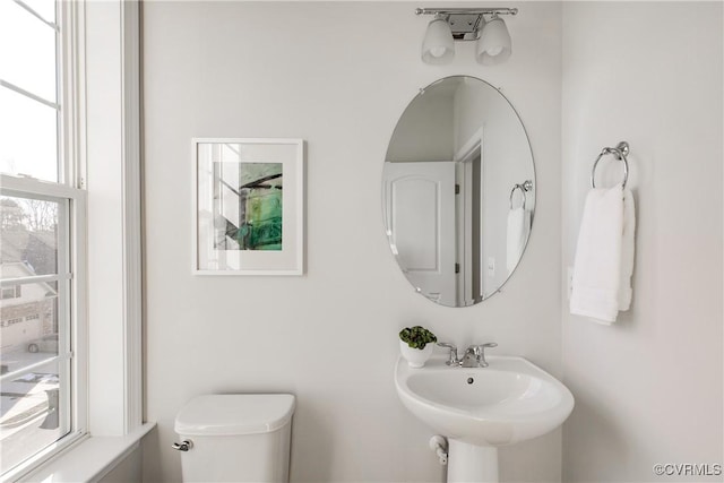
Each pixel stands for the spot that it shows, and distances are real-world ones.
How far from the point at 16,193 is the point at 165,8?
89 centimetres

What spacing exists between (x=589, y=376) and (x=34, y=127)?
2070 mm

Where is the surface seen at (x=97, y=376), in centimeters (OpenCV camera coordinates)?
(-99, 50, 142)

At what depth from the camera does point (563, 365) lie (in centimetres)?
152

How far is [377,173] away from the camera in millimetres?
1509

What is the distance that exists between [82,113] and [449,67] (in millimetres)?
1395

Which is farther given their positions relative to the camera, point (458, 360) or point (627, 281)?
point (458, 360)

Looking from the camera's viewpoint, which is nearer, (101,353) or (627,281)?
(627,281)

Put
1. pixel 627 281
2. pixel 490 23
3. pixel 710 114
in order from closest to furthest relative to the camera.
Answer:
pixel 710 114 → pixel 627 281 → pixel 490 23

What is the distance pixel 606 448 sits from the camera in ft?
4.14

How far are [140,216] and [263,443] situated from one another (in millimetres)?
974

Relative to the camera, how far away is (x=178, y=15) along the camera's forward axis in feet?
4.89

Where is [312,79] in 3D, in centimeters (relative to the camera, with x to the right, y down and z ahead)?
(-19, -64, 150)

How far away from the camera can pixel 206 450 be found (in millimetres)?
1273

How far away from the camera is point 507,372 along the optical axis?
1.38 meters

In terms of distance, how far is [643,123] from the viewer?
1.10 meters

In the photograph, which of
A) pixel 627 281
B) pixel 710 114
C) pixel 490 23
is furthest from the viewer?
pixel 490 23

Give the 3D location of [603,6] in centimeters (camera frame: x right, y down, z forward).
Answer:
(81, -79, 127)

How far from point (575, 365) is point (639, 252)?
0.55m

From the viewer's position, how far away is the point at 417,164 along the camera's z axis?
4.98 ft

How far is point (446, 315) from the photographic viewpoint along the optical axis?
151 cm

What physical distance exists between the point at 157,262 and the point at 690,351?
1.73 metres

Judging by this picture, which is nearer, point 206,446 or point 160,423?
point 206,446
